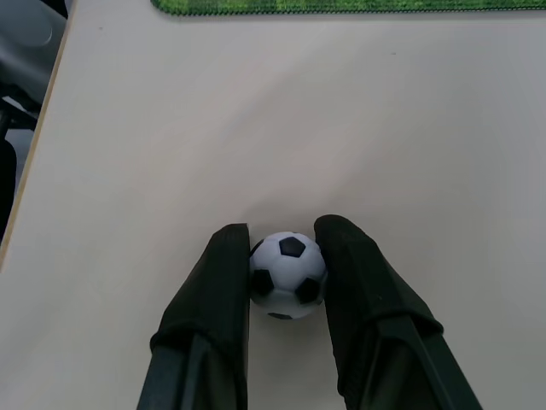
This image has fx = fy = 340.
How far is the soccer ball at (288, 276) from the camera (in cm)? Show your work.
Real span ≈ 2.1 cm
Opposite edges: (288, 231), (288, 319)
Span in the image = 319 − 231 = 88 px
Depth = focal length × real span / span in the image = 340 × 2.1 / 88 = 8.1 cm
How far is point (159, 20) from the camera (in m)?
0.132
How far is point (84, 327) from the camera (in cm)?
9.2
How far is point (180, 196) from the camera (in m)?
0.107
